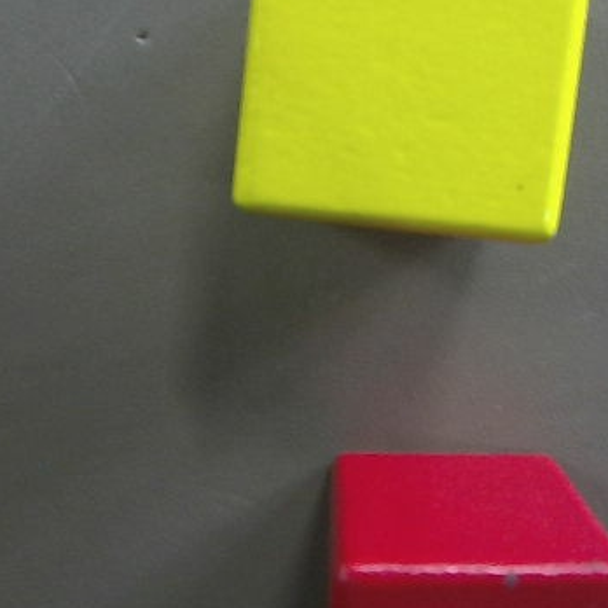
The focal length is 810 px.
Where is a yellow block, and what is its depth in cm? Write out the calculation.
Position in the image: (413, 60)
Opposite edges: (247, 41), (578, 83)
Apparent size = √((578 - 247)² + (83 - 41)²) = 334 px
True size ≈ 4.9 cm
Depth = focal length × true size / apparent size = 810 × 4.9 / 334 = 11.9 cm
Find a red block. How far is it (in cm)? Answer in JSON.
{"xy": [476, 549], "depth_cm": 13.3}
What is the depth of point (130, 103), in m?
0.165
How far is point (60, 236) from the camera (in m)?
0.166
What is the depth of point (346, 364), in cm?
17.3
